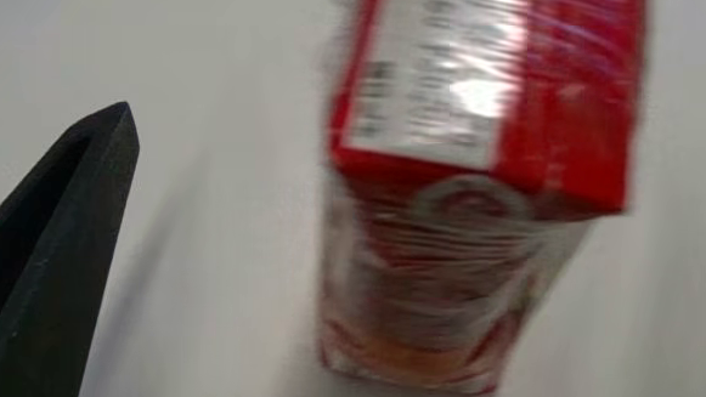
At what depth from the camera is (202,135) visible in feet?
0.575

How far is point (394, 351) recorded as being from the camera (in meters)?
0.115

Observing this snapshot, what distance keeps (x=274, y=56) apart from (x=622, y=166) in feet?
0.407

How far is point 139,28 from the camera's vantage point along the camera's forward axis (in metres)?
0.187

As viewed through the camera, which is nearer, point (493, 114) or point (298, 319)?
point (493, 114)

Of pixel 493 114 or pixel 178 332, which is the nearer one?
pixel 493 114

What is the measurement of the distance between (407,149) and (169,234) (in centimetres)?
10.4

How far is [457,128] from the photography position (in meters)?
0.072

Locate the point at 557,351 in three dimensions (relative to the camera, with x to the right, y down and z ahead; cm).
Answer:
(4.1, 3.0, 15.6)

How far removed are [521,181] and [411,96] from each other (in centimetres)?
1.3

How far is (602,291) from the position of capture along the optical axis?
0.161 metres

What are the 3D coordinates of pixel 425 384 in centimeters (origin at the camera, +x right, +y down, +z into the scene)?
(1.3, 3.1, 13.4)

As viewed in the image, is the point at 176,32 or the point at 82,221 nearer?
the point at 82,221

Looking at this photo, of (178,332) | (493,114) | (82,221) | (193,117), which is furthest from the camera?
(193,117)

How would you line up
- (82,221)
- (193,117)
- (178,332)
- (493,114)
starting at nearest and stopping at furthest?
(493,114) < (82,221) < (178,332) < (193,117)

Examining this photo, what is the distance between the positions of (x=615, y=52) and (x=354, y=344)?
0.214 ft

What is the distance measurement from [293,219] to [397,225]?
0.090 meters

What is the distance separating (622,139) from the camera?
7.4cm

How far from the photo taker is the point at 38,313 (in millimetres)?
85

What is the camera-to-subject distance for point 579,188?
2.80 inches

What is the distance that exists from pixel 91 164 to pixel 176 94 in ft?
0.256

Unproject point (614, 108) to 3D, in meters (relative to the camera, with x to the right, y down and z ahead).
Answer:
(0.025, -0.009, 0.074)

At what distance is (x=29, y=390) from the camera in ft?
0.271
